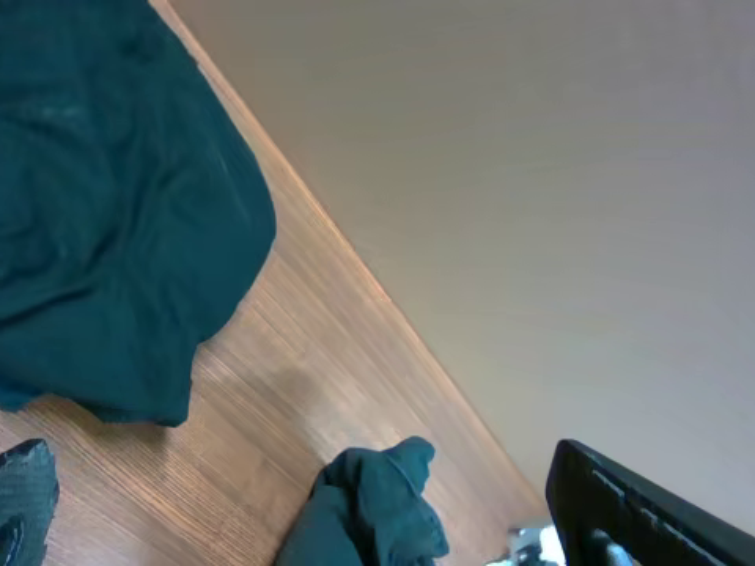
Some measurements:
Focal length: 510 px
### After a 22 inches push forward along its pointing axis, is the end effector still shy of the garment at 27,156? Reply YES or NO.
NO

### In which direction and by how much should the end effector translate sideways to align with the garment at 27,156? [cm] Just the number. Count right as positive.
-16.2

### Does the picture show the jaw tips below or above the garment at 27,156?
below

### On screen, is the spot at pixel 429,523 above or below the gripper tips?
below

